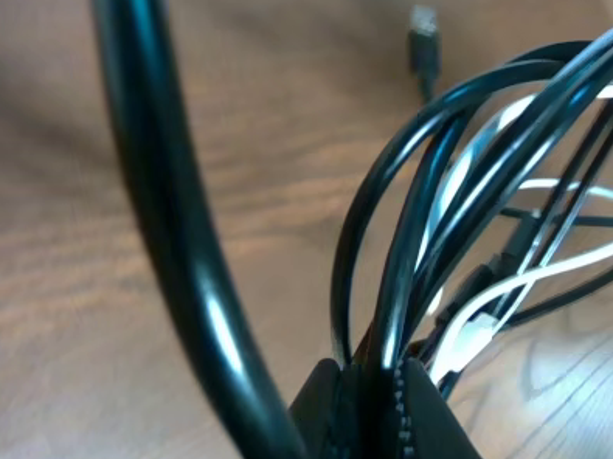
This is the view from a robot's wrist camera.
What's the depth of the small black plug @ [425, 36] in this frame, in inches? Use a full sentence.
Relative to the camera, the small black plug @ [425, 36] sits at a depth of 18.8 in.
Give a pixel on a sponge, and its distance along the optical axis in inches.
This photo doesn't show any sponge.
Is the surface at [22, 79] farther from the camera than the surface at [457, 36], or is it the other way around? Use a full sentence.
From the camera's viewpoint, the farther of the surface at [22, 79] and the surface at [457, 36] is the surface at [457, 36].
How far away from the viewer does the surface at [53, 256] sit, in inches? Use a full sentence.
The surface at [53, 256] appears at a camera distance of 10.7 in.
